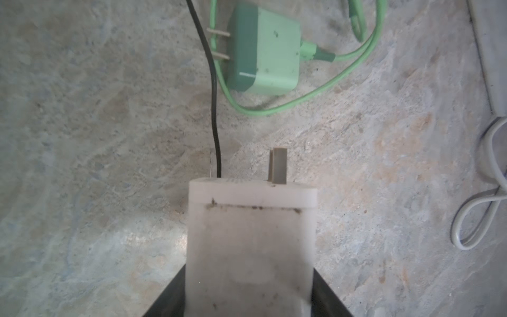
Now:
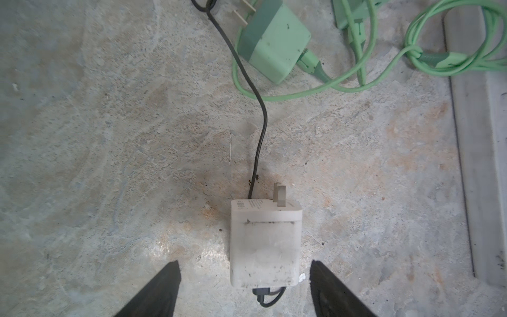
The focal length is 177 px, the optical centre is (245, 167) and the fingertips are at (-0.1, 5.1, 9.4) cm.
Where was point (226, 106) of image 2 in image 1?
[205, 120]
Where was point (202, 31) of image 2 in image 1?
[173, 20]
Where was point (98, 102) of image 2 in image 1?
[28, 117]
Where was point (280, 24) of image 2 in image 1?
[268, 34]
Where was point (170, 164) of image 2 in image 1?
[137, 192]
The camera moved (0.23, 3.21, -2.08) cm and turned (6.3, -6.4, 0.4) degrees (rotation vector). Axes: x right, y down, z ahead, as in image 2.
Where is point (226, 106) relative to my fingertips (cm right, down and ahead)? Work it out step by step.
Same point in image 1: (205, 120)
Lens distortion: small
Corrected for the turn = (205, 120) rotated by (-6.3, 6.4, -0.4) degrees = (226, 141)
Parallax in y = 141 - 106 = 35 px
Pixels from centre = 141 - 167 = -26 px
Depth = (focal length * move down - pixels from centre * move ahead) / parallax = (177 * 3.21 - (-26) * (-2.08)) / 35 = (568.17 - 54.08) / 35 = 514.09 / 35 = 14.7 cm
Right of the camera ~ -1.6 cm
Down from the camera ~ -4.8 cm
Offset = (right, down, depth) - fingertips = (-1.6, -4.8, 14.7) - (-0.1, 5.1, 9.4) = (-1.5, -9.9, 5.3) cm
Is that point where the fingertips would close? no
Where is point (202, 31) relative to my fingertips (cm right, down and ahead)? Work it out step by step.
Same point in image 1: (173, 20)
Lens distortion: small
Corrected for the turn = (173, 20) rotated by (-6.3, 6.4, -0.4) degrees = (199, 55)
Parallax in y = 55 - 31 = 24 px
Pixels from centre = 55 - 167 = -112 px
Depth = (focal length * move down - pixels from centre * move ahead) / parallax = (177 * 3.21 - (-112) * (-2.08)) / 24 = (568.17 - 232.96) / 24 = 335.21 / 24 = 14.0 cm
Right of the camera ~ -3.4 cm
Down from the camera ~ -10.1 cm
Offset = (right, down, depth) - fingertips = (-3.4, -10.1, 14.0) - (-0.1, 5.1, 9.4) = (-3.3, -15.2, 4.6) cm
Is that point where the fingertips would close? no
